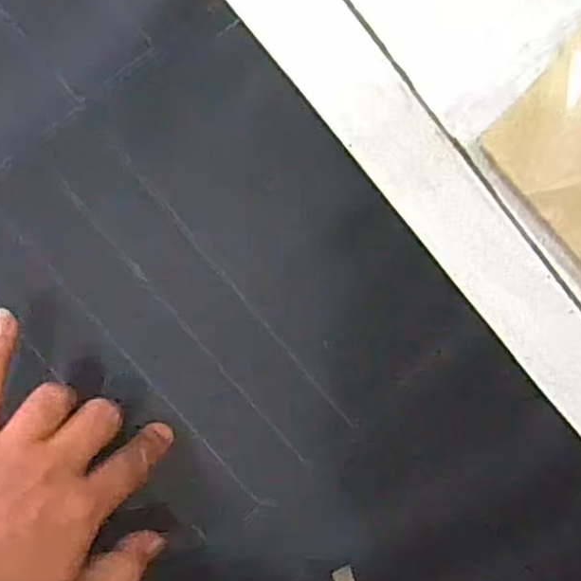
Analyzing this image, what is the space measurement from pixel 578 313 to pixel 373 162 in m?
0.163

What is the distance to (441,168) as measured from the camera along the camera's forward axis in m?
0.425

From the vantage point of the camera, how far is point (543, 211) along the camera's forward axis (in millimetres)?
434

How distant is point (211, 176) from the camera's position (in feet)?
1.336

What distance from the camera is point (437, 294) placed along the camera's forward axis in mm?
423

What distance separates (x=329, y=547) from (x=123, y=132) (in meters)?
0.269

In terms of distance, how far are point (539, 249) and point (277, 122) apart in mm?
181

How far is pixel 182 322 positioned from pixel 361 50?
0.194 meters

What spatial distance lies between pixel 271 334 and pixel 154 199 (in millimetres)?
103

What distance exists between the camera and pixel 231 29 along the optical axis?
41.3cm

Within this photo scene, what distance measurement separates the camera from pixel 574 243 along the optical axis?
0.441 metres

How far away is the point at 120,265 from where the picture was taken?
39.9 centimetres

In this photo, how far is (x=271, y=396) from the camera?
1.332ft

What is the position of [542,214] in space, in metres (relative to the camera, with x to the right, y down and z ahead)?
(0.156, -0.046, 0.428)

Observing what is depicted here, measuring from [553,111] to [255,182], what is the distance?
18.8 centimetres

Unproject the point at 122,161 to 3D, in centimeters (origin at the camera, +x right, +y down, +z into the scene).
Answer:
(-9.5, -7.2, 40.0)

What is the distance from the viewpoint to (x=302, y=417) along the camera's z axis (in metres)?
0.406

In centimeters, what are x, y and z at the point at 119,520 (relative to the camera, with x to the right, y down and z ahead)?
(-10.0, 13.6, 39.7)
